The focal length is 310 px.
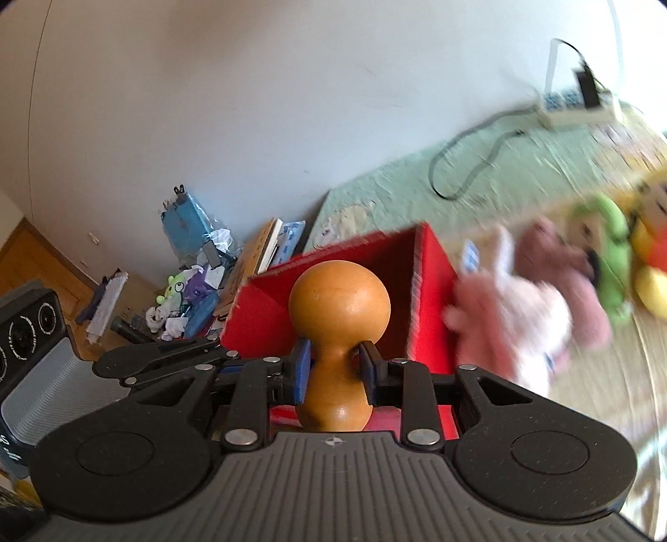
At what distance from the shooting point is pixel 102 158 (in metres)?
0.898

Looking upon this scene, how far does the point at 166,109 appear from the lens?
0.714m

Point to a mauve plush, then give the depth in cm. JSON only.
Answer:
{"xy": [559, 267], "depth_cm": 24.5}

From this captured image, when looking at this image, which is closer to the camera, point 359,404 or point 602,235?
point 359,404

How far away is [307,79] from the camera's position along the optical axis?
60.3 centimetres

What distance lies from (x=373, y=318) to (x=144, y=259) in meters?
1.615

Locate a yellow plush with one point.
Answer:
[650,267]

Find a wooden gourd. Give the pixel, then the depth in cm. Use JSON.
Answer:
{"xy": [339, 334], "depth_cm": 12.6}

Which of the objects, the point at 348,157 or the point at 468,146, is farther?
the point at 348,157

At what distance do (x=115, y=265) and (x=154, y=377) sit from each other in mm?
1892

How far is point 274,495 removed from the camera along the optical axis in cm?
4.1

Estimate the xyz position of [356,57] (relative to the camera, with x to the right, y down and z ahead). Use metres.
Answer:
(0.044, -0.447, 0.543)

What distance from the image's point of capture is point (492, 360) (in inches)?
9.49

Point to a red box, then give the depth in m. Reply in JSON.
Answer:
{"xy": [432, 267], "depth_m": 0.275}

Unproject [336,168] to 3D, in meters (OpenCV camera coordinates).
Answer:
(0.002, -0.265, 0.782)

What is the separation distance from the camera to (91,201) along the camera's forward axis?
1.129 metres

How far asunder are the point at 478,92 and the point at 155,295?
1.472 meters

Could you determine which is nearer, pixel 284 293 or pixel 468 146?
pixel 284 293

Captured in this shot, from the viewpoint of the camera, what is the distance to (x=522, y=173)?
1.404 feet

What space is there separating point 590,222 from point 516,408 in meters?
0.287

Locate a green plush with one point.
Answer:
(609,250)

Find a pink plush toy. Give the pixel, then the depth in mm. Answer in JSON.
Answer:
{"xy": [509, 317], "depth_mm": 211}

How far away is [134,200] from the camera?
3.461 feet
